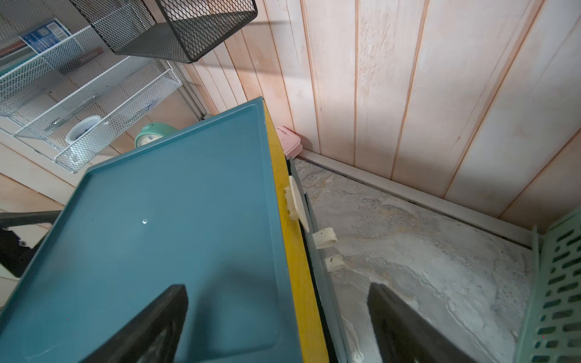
Q: gripper has to go right for the pink case at (x=289, y=139)?
A: yes
Q: how much further does the gripper need to advance to be level with the pink case at (x=289, y=139)
A: about 381 millimetres
